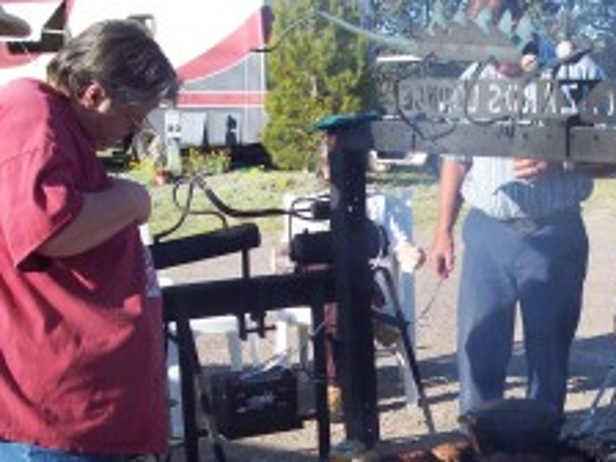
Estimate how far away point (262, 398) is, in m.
4.934
